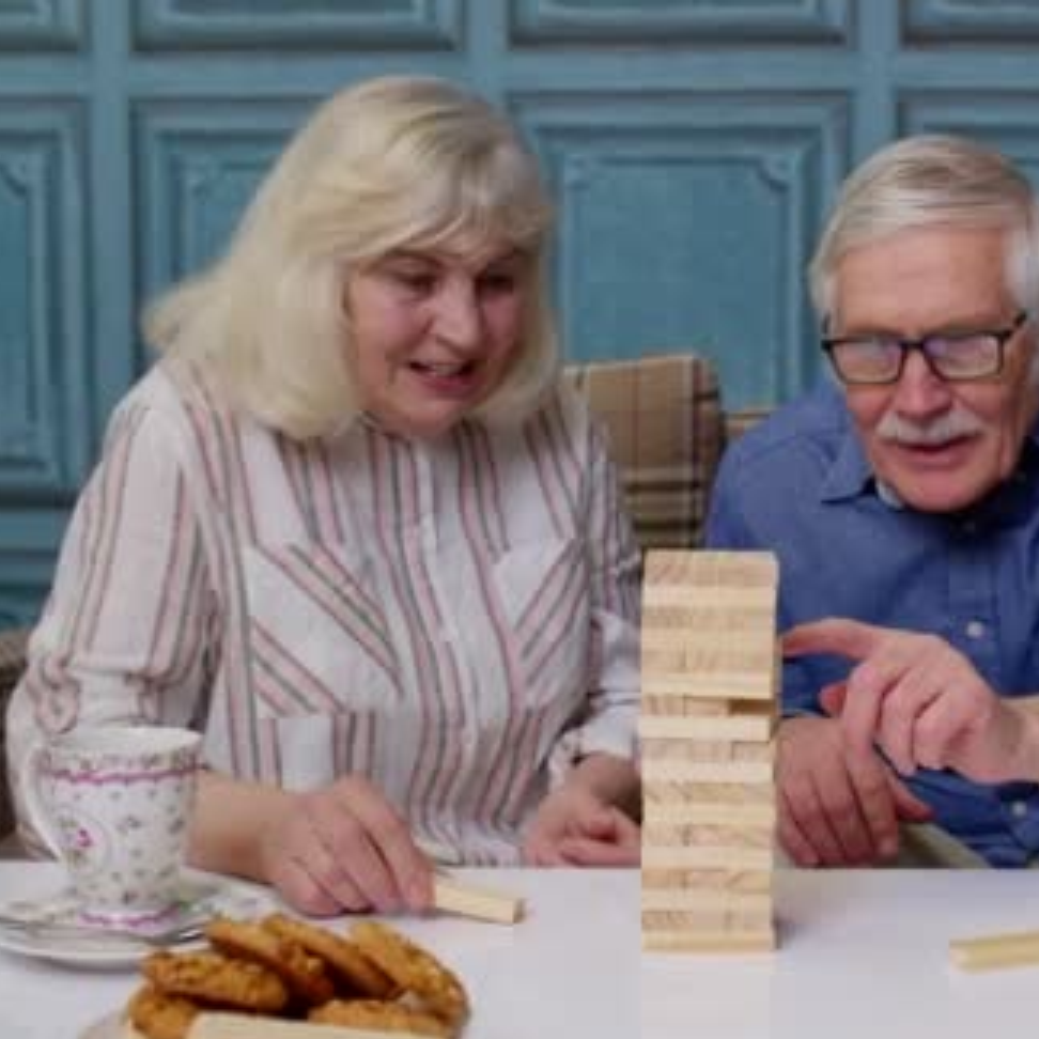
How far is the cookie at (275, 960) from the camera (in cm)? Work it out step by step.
Opposite edges: (213, 921), (334, 994)
Actual size ≈ 6.3 cm
Size in pixels = √((334 − 213)² + (994 − 921)²) = 141 px
Focal length ≈ 2210 px
Depth = focal length × actual size / size in pixels = 2210 × 6.3 / 141 = 98.7 cm
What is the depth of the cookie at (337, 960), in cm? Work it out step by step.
Opposite edges: (274, 913), (391, 995)
Actual size ≈ 6.5 cm
Size in pixels = √((391 − 274)² + (995 − 913)²) = 143 px
Depth = focal length × actual size / size in pixels = 2210 × 6.5 / 143 = 100.5 cm
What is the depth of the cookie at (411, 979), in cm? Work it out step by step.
Opposite edges: (352, 925), (469, 1013)
Actual size ≈ 6.6 cm
Size in pixels = √((469 − 352)² + (1013 − 925)²) = 146 px
Depth = focal length × actual size / size in pixels = 2210 × 6.6 / 146 = 99.9 cm
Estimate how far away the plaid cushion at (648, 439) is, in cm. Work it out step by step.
Opposite edges: (616, 360), (693, 546)
Actual size ≈ 22.8 cm
Size in pixels = √((693 − 616)² + (546 − 360)²) = 201 px
Depth = focal length × actual size / size in pixels = 2210 × 22.8 / 201 = 250.7 cm
